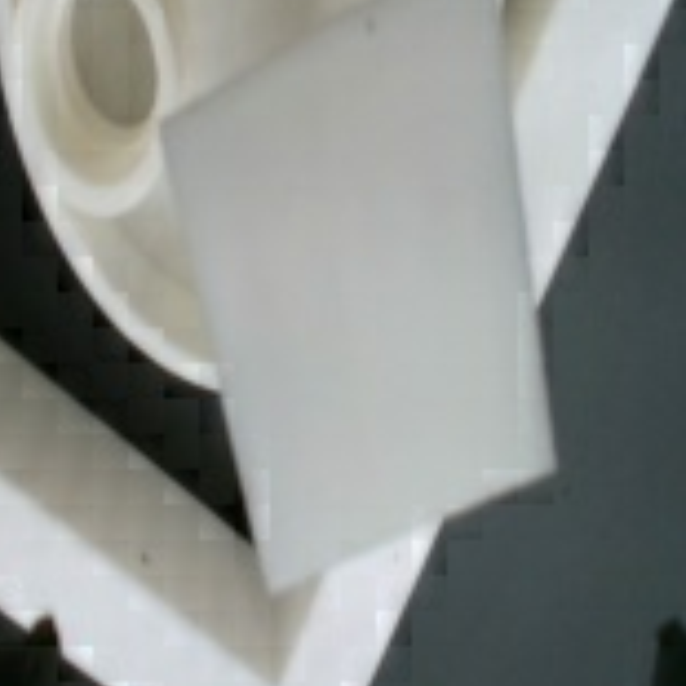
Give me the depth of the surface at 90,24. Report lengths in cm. 16.0 centimeters
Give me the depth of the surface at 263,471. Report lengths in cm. 7.9 centimeters
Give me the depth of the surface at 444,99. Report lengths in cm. 7.1 centimeters
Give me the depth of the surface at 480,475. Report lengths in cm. 8.1 centimeters
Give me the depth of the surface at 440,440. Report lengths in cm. 8.0 centimeters
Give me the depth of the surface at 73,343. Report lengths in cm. 18.4 centimeters
